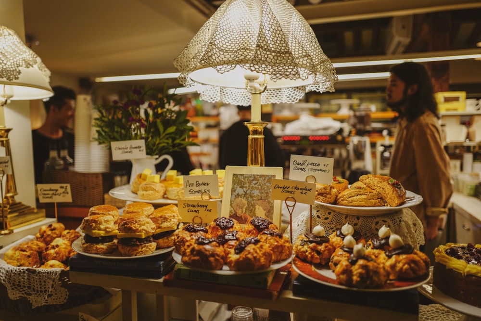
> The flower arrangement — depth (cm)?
141.0 cm
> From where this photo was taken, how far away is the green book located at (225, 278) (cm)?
80.2 cm
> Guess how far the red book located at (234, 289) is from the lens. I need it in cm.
79.4 cm
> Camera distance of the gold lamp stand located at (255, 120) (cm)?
101.7 cm
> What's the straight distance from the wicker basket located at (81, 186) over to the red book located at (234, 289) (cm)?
98.9 cm
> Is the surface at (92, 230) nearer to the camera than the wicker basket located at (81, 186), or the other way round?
the surface at (92, 230)
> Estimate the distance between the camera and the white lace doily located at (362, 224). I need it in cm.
96.8 cm
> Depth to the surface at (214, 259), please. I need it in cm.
80.5 cm
